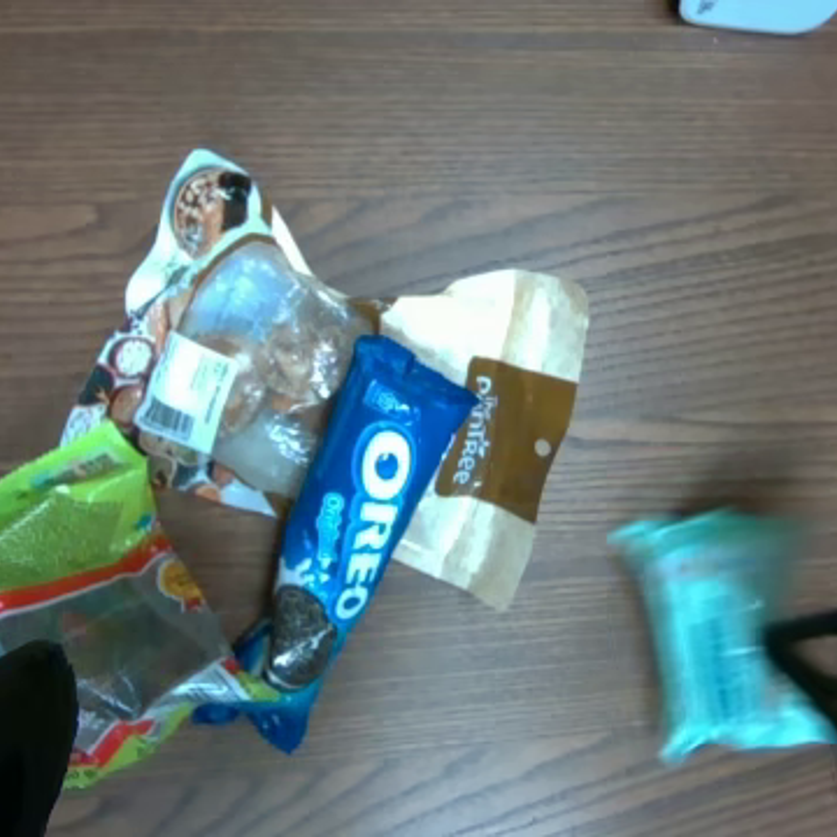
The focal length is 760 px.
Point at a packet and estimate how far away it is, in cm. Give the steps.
Location: (707, 559)
Endpoints: (699, 517), (741, 746)
Size in the image = sqrt((741 - 699)**2 + (746 - 517)**2) = 233 px
Actual size ~ 11.3 cm
Depth = focal length * actual size / size in the image = 760 * 11.3 / 233 = 36.9 cm
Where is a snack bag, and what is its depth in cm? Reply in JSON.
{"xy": [47, 566], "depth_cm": 31.1}
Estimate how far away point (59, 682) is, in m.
0.085
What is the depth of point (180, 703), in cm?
30.3
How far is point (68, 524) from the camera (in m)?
0.317
